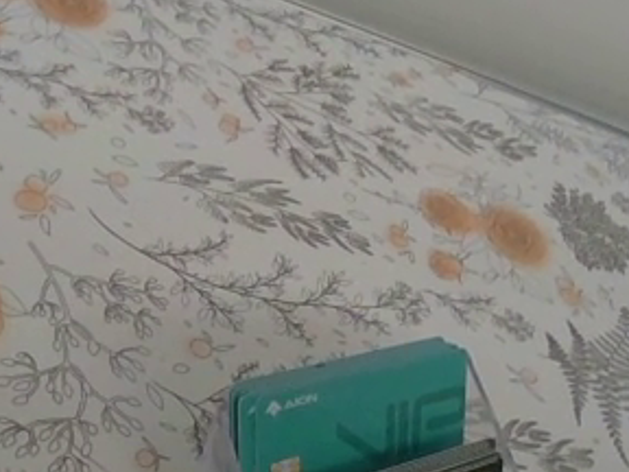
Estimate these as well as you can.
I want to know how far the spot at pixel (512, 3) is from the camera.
That's 59.3 cm.

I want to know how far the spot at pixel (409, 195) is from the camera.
That's 45.6 cm.

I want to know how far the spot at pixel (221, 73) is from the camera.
That's 45.5 cm.

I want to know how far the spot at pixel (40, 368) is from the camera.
That's 30.5 cm.

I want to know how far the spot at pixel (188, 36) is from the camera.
That's 46.4 cm.

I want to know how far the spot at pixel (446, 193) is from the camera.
That's 47.0 cm.

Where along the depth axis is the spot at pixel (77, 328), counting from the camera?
The camera is 32.2 cm from the spot at pixel (77, 328).

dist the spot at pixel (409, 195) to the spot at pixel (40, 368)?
It's about 22.3 cm.

